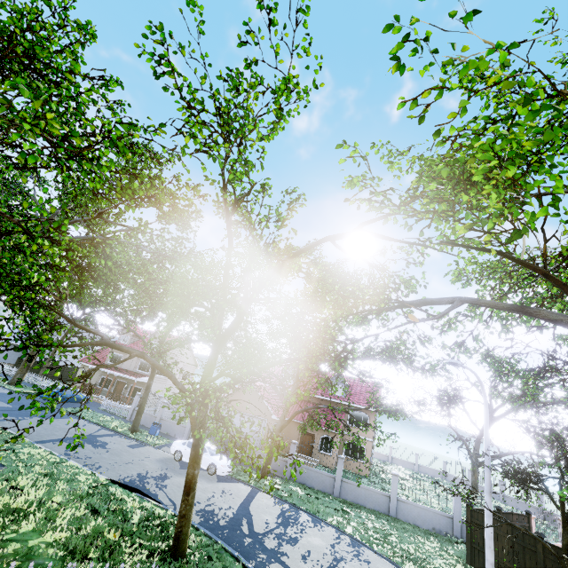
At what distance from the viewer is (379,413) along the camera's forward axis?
18672 millimetres

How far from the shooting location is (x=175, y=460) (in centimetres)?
1903

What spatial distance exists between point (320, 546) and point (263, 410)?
16004 millimetres

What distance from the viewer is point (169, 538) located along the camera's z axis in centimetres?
1014

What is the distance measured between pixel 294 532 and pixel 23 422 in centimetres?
1894

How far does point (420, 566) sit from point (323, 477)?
28.2 ft

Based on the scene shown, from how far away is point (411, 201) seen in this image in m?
8.09

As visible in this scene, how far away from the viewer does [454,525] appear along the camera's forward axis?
17.4m

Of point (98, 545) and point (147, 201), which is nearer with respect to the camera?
point (98, 545)

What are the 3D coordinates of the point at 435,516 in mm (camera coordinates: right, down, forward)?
(9566, 14671, 17953)

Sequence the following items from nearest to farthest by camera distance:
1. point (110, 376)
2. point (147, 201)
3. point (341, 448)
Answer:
point (147, 201) < point (341, 448) < point (110, 376)

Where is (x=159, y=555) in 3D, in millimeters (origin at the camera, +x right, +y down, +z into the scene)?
(-3873, 8421, 8820)

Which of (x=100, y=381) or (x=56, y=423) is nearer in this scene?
(x=56, y=423)

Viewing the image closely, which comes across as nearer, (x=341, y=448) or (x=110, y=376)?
(x=341, y=448)

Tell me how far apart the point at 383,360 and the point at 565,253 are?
7386 millimetres

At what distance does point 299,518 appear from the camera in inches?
583

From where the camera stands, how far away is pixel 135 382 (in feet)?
104

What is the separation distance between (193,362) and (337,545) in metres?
31.7

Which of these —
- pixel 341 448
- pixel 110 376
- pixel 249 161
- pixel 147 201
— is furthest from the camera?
pixel 110 376

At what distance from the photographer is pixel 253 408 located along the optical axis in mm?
28359

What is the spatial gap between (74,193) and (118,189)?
28.3 ft

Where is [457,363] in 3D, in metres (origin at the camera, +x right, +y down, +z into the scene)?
(7.48, 3.43, 12.25)

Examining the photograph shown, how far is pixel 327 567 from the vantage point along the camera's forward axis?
35.8ft
